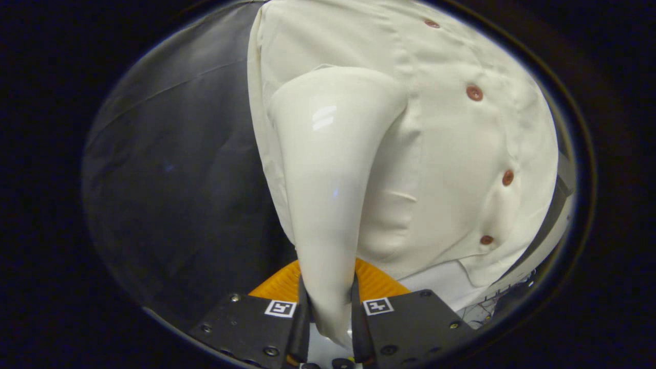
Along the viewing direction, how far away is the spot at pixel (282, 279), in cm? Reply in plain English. The spot at pixel (282, 279) appears at a camera distance of 9.5cm.
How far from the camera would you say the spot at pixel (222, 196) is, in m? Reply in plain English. The spot at pixel (222, 196) is at a depth of 0.327m.
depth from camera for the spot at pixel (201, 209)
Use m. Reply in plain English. The camera is separated from the spot at pixel (201, 209) by 0.295m.
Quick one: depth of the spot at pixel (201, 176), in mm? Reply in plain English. Measured from the camera, the spot at pixel (201, 176) is 301mm away.
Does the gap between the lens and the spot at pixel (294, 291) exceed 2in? Yes.
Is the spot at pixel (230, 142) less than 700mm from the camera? Yes.
